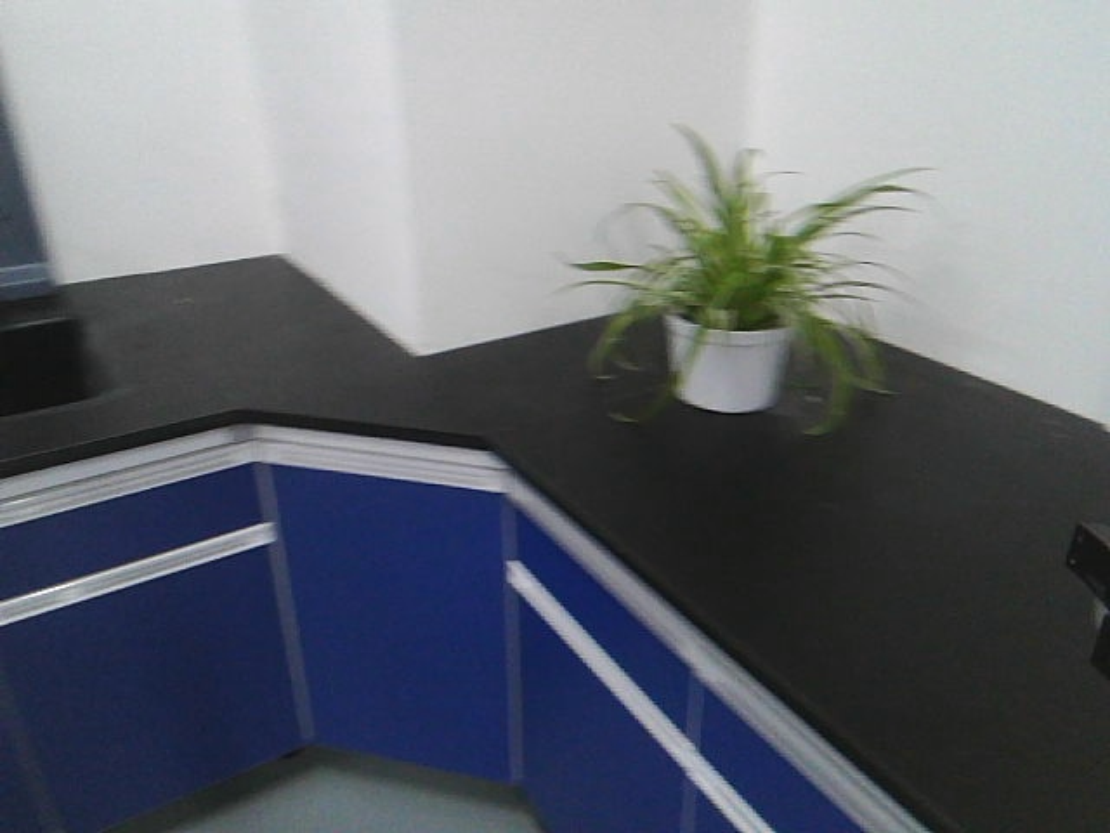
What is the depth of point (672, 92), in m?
1.454
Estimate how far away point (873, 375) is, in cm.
126.4
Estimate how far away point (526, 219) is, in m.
1.384
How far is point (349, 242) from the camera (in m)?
1.607
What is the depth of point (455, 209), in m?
1.304
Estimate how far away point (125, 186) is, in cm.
170.0
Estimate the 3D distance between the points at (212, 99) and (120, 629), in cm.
106.4
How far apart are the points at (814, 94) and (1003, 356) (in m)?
0.555
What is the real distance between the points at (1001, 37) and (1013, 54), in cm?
3.0
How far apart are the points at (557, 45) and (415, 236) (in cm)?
36.1
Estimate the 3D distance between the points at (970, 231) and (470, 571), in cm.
91.2
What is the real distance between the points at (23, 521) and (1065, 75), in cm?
148.6
